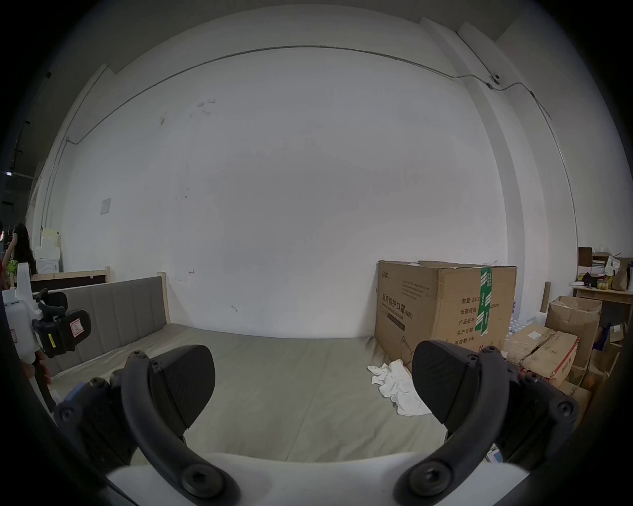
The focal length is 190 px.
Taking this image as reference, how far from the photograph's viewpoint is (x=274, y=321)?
1111mm

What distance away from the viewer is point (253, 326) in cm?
110.8

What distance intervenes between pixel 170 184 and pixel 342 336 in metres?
1.672

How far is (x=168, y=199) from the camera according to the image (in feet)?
3.601

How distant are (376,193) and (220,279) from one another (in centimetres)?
114.5

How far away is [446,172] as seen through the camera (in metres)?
1.128

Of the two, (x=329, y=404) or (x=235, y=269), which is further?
(x=235, y=269)

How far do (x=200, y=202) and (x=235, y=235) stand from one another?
0.370 m

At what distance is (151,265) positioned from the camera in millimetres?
1090

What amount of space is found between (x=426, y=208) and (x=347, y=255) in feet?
2.152

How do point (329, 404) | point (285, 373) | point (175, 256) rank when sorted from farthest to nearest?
1. point (175, 256)
2. point (285, 373)
3. point (329, 404)

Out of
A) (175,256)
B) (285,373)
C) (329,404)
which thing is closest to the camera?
(329,404)

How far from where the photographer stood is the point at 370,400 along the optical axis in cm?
52.2

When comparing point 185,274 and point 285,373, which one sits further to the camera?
point 185,274

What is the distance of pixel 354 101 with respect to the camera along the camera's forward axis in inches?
44.15

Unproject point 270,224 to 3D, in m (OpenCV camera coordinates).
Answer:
(-0.280, -0.180, 1.116)

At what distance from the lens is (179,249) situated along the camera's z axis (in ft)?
3.610

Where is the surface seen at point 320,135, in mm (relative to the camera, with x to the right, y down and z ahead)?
(25, -811, 1121)

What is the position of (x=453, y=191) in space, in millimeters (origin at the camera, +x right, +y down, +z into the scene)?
(1042, -475, 1129)

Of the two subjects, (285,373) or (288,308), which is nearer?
(285,373)

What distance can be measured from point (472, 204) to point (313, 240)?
1310mm

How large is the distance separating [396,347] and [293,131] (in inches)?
57.14

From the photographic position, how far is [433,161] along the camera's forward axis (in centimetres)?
112.7
